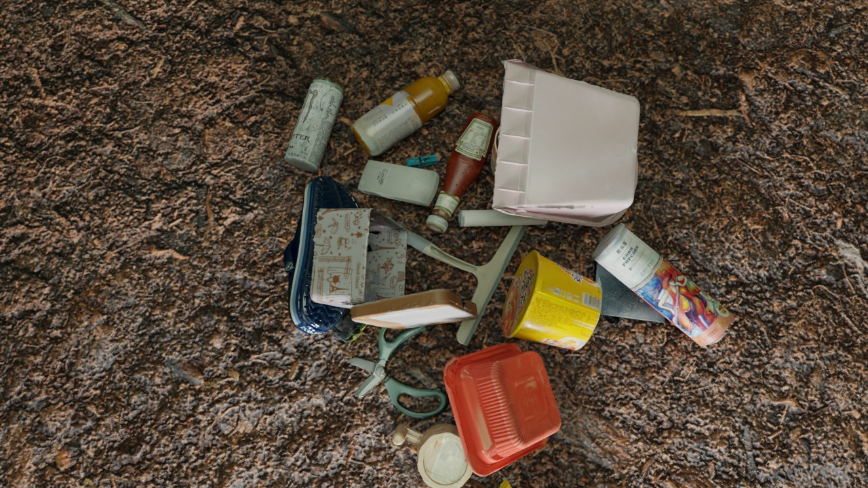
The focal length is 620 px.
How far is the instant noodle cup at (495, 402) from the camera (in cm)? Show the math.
Edge pixels: (486, 347), (520, 457)
Real size: about 16.3 cm
Size in the image = sqrt((520 - 486)^2 + (457 - 347)^2) = 115 px
Distance = focal length * real size / size in the image = 620 * 16.3 / 115 = 87.9 cm
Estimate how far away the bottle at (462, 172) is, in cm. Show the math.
Edge pixels: (488, 114), (433, 230)
Real size: about 20.6 cm
Size in the image = sqrt((488 - 433)^2 + (230 - 114)^2) = 128 px
Distance = focal length * real size / size in the image = 620 * 20.6 / 128 = 99.8 cm
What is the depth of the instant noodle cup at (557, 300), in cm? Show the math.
Edge pixels: (509, 289), (596, 326)
Real size: about 14.2 cm
Size in the image = sqrt((596 - 509)^2 + (326 - 289)^2) = 95 px
Distance = focal length * real size / size in the image = 620 * 14.2 / 95 = 92.7 cm
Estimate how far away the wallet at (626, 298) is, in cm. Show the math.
Edge pixels: (595, 265), (664, 322)
Real size: about 14.1 cm
Size in the image = sqrt((664 - 595)^2 + (322 - 265)^2) = 89 px
Distance = focal length * real size / size in the image = 620 * 14.1 / 89 = 98.2 cm
